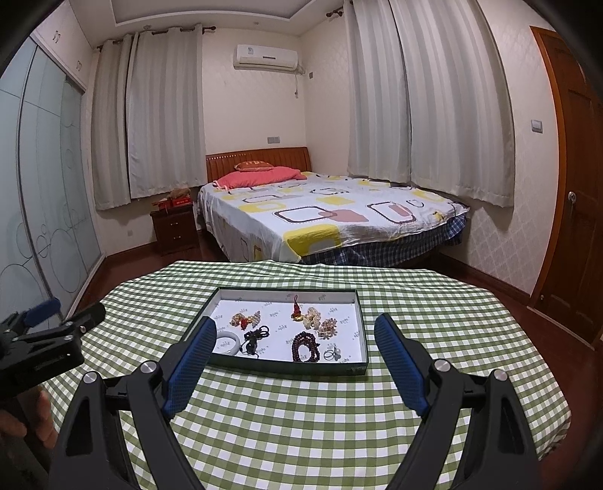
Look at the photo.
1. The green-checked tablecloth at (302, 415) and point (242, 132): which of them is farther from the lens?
point (242, 132)
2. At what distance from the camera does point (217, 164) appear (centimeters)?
~242.2 centimeters
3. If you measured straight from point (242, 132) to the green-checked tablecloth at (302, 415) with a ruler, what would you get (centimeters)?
~291.3 centimeters
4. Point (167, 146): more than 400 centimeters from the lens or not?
no
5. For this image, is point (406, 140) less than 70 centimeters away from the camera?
no
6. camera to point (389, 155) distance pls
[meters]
~1.738 meters
